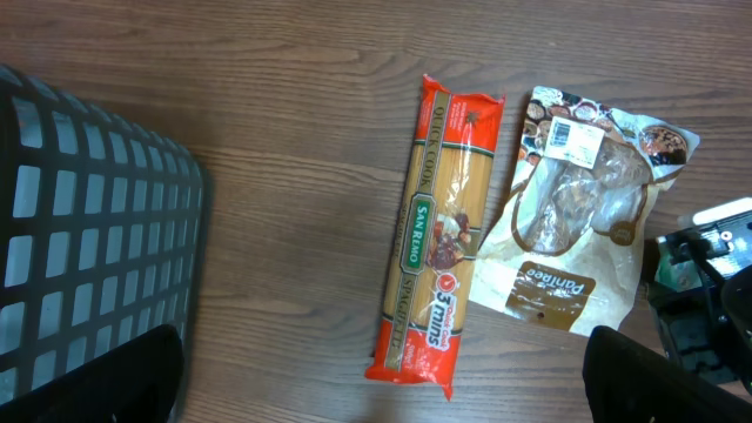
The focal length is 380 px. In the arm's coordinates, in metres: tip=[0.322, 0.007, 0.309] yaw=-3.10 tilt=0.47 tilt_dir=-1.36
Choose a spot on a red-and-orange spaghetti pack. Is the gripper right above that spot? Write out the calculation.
Red-and-orange spaghetti pack: pixel (437, 239)
Where the gripper would land: (401, 247)
Offset right in the picture ~ 0.034 m
Offset up in the picture ~ 0.011 m
Picture right, in the arm's axes = (cos(yaw), sin(yaw)) = (cos(-3.10), sin(-3.10)) = (-0.999, -0.042)
Picture up, in the arm's axes = (-sin(yaw), cos(yaw)) = (0.042, -0.999)
Move = offset right * picture right + offset up * picture up = 0.034 * (-0.999, -0.042) + 0.011 * (0.042, -0.999) = (-0.034, -0.012) m
Target = tip + move = (0.322, 0.007) + (-0.034, -0.012) = (0.288, -0.005) m
Length of the move = sqrt((-0.034)**2 + (-0.012)**2) = 0.036 m
Lined up (within 0.02 m)? 0.036 >= 0.02, so no
